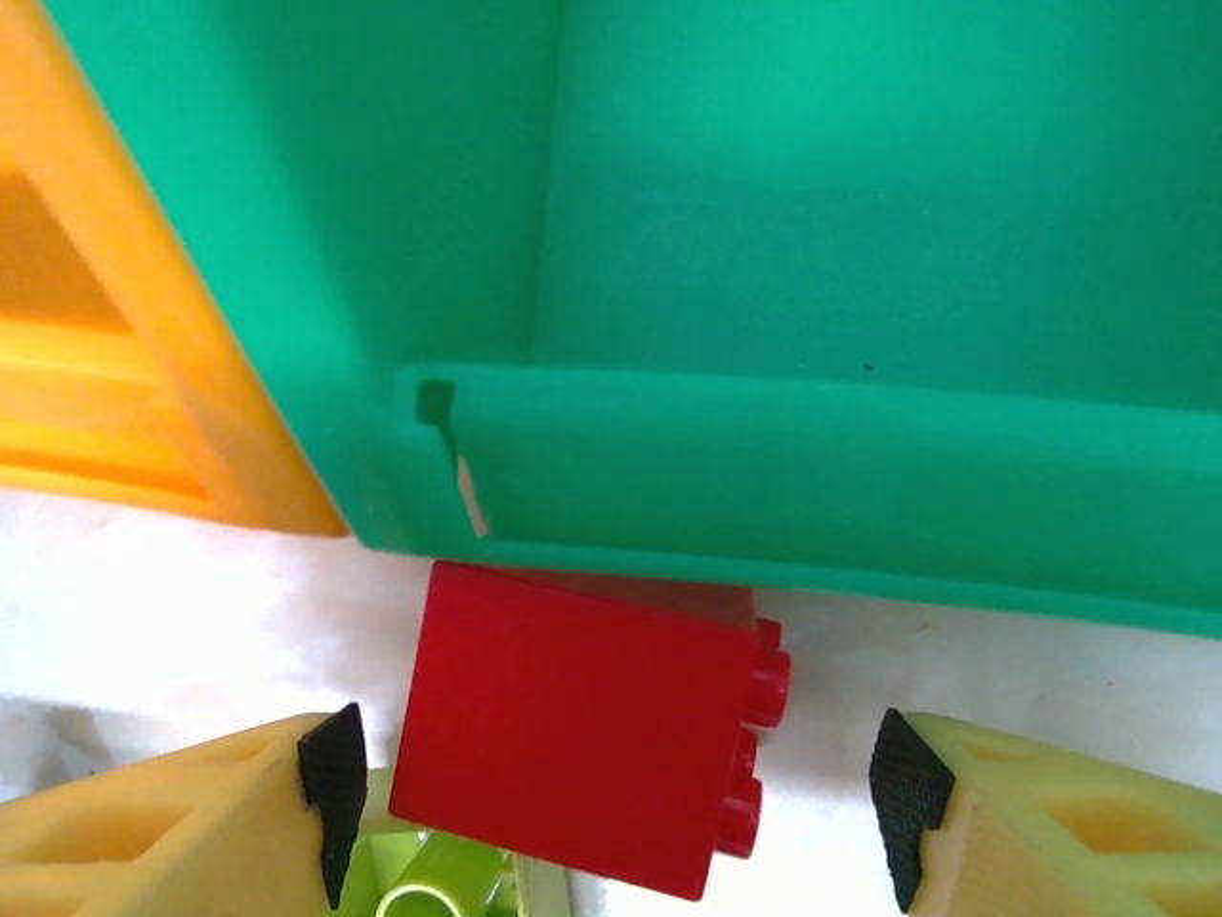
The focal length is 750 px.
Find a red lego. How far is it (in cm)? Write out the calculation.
Position in the image: (573, 707)
Endpoints: (410, 696), (752, 765)
Size in the image = √((752 − 410)² + (765 − 696)²) = 349 px
Actual size ≈ 4.2 cm
Distance = focal length × actual size / size in the image = 750 × 4.2 / 349 = 9.0 cm
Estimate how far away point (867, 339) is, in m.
0.106
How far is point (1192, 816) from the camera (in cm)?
6.5
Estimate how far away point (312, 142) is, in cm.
5.5
